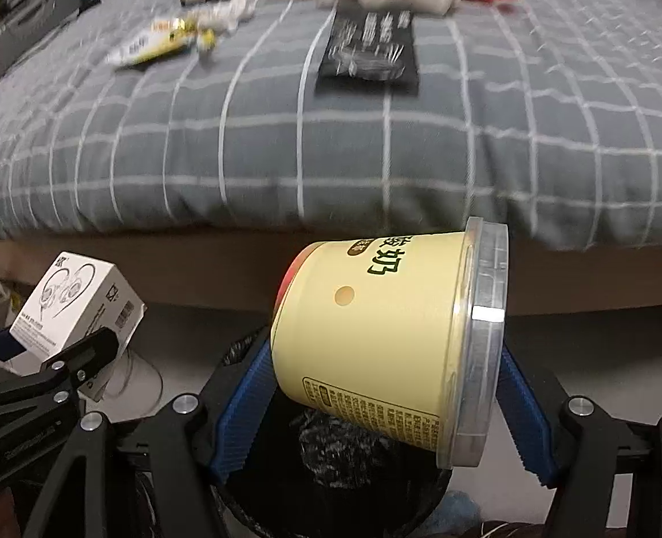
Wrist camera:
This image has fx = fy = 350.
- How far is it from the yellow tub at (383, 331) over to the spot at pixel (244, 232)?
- around 20.1 centimetres
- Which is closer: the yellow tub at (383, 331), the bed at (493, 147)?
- the yellow tub
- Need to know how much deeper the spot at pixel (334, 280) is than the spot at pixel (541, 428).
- around 4.4 centimetres
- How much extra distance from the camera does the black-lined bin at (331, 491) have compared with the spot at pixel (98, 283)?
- around 33.0 centimetres
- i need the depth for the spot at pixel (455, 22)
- around 21.3 centimetres
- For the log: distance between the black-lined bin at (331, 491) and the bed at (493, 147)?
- around 54.2 centimetres
